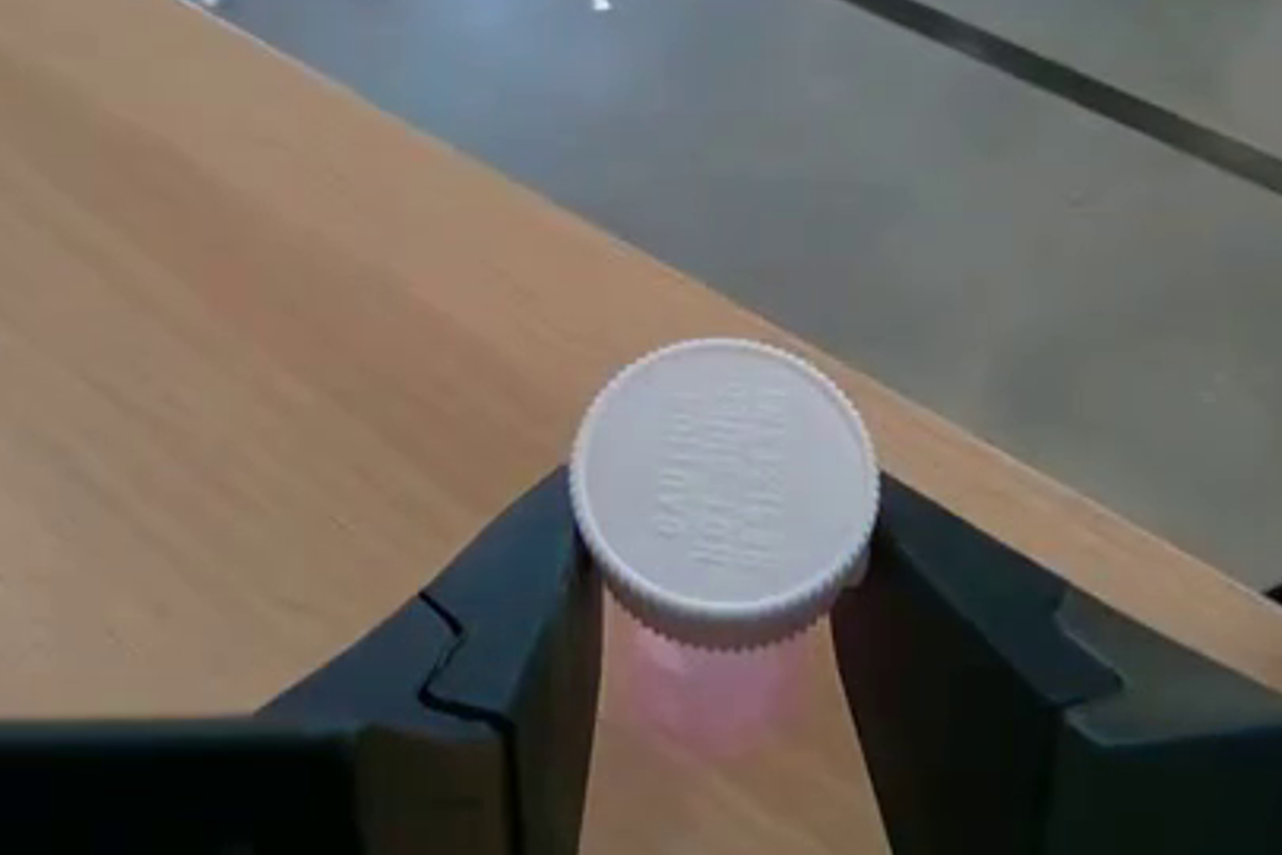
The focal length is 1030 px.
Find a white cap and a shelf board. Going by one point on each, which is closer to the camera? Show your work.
White cap: at (726, 486), depth ≈ 8.5 cm
Shelf board: at (11, 327), depth ≈ 17.7 cm
Compare the depths: 8.5 < 17.7
Answer: white cap
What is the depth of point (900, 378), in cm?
132.2
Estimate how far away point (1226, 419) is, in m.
1.319
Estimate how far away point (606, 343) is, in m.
0.183
